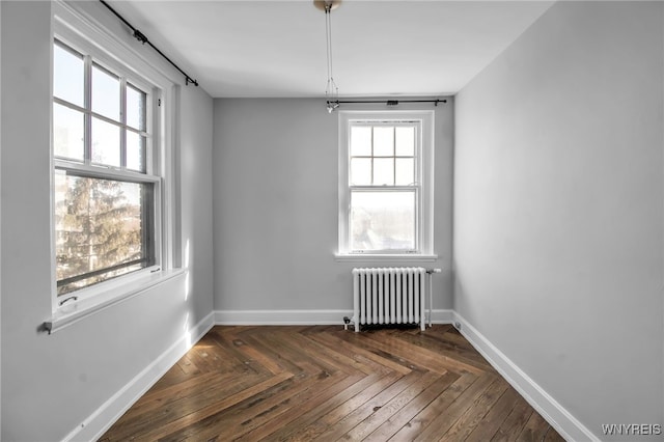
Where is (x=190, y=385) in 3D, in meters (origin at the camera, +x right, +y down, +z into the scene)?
(-1.06, 1.23, 2.43)

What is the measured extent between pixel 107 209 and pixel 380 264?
8.51 feet

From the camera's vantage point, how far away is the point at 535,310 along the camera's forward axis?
85.9 inches

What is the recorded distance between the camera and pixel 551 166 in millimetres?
2012

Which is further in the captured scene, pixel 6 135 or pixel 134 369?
pixel 134 369

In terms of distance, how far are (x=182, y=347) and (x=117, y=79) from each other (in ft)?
7.29

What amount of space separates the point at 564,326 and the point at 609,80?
135 centimetres

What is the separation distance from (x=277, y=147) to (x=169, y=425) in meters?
2.68

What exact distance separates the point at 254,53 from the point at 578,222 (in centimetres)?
251

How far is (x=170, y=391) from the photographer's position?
7.70 feet

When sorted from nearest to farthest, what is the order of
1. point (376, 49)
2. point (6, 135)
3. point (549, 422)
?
point (6, 135)
point (549, 422)
point (376, 49)

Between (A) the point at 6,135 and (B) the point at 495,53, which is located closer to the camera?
(A) the point at 6,135

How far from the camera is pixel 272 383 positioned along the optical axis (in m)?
2.46

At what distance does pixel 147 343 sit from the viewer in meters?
2.42

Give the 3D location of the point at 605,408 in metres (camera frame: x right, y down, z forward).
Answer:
(1.38, 0.95, 1.65)

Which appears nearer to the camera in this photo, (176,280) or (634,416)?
(634,416)

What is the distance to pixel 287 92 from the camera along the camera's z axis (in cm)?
347

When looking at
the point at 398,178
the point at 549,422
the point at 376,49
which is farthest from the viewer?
the point at 398,178

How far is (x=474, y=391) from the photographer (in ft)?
7.69

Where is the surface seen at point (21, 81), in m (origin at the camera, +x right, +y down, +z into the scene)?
(-1.39, -0.62, 1.46)

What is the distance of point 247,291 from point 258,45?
249cm

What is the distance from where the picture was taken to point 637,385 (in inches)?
58.6

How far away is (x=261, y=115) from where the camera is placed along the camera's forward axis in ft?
11.9
